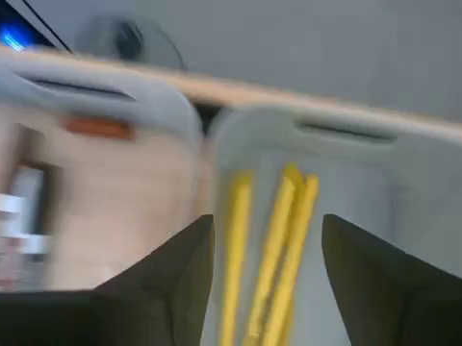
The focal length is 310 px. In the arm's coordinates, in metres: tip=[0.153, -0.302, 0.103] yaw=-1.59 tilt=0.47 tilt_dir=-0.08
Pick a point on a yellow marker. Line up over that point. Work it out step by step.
Yellow marker: pixel (236, 236)
Where the gripper would land: (251, 219)
Offset right in the image ~ -0.011 m
Offset up in the image ~ -0.012 m
Image right, in the arm's axes = (cos(yaw), sin(yaw)) = (cos(-1.59), sin(-1.59)) = (-0.019, -1.000)
Image up, in the arm's axes = (-sin(yaw), cos(yaw)) = (1.000, -0.019)
Move = offset right * image right + offset up * image up = -0.011 * (-0.019, -1.000) + (-0.012) * (1.000, -0.019) = (-0.012, 0.011) m
Target = tip + move = (0.153, -0.302) + (-0.012, 0.011) = (0.141, -0.291) m
Length of the move = sqrt((-0.012)**2 + 0.011**2) = 0.016 m
Lined up to begin with (within 0.02 m)? 0.016 < 0.02, so yes
